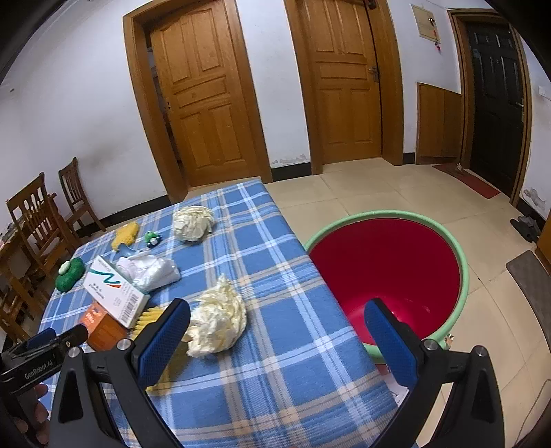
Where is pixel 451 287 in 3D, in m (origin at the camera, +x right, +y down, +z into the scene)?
(0.239, 0.066, 0.209)

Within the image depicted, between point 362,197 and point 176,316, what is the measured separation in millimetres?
1489

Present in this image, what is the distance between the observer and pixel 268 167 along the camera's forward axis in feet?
5.64

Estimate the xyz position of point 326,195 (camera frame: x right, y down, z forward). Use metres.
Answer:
(0.363, -0.318, 1.484)

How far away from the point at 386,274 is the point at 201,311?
0.35 m

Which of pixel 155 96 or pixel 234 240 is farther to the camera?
pixel 155 96

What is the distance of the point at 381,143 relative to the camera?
189.8cm

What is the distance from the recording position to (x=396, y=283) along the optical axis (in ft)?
1.24

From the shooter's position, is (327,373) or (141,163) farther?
(141,163)

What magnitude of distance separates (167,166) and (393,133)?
2153 mm

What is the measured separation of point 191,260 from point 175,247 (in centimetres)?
5.6

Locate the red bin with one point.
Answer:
(463, 272)

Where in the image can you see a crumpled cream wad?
(219, 322)

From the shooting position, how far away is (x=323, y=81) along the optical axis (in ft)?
4.80

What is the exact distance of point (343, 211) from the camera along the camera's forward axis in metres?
1.29

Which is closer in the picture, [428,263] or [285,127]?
[428,263]

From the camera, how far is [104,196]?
1.64m

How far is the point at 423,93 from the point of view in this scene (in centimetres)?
127.6

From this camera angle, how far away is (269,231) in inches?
11.74
